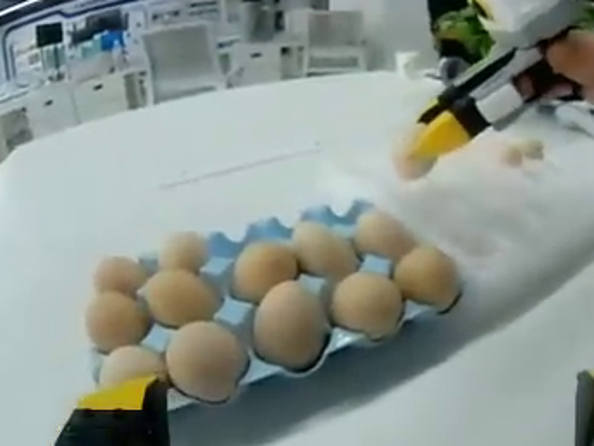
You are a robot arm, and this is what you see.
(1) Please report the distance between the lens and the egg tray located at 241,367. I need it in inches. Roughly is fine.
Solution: Maybe 7in.
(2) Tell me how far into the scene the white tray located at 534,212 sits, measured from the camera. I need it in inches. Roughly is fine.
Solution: 11in.
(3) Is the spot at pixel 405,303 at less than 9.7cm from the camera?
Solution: No
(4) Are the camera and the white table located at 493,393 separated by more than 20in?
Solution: No
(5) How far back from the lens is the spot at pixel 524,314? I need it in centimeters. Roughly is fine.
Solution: 22cm or so.
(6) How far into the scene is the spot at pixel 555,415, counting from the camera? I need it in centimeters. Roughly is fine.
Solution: Roughly 15cm.
